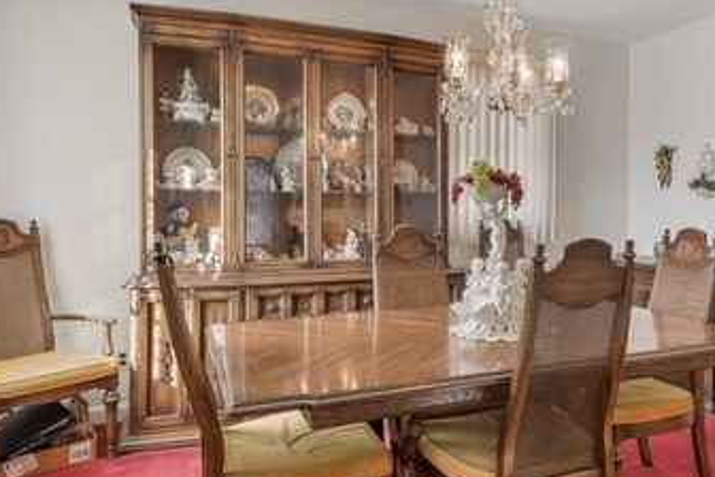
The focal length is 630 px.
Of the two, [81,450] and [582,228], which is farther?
[582,228]

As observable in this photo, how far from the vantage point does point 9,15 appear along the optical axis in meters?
3.57

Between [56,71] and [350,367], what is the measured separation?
2.65m

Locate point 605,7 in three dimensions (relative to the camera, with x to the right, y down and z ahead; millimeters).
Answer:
(1643, -1533, 3897)

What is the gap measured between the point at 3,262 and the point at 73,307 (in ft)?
1.38

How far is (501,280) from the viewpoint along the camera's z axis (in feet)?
7.35

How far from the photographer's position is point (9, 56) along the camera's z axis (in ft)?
11.7

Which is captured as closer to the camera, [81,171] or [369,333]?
[369,333]

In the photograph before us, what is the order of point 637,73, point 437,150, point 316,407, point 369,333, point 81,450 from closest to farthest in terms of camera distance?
point 316,407 < point 369,333 < point 81,450 < point 437,150 < point 637,73

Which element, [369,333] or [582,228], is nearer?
[369,333]

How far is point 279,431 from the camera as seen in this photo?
2.16 metres

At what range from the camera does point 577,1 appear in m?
3.81

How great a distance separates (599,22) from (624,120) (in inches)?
36.2

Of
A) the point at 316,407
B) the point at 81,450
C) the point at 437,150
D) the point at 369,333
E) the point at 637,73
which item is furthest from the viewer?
the point at 637,73

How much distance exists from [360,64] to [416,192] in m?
0.87

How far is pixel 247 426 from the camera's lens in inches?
88.1

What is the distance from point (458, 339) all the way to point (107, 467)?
1.96 meters

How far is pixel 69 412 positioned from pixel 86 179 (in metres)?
1.20

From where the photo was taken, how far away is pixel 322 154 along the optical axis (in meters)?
3.72

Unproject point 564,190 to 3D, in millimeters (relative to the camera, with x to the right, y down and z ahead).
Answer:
(1609, -371, 4649)

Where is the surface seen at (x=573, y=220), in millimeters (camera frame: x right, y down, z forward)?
(1687, -142, 4681)

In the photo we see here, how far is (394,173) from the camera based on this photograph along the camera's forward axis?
3946mm

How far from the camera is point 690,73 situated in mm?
4176
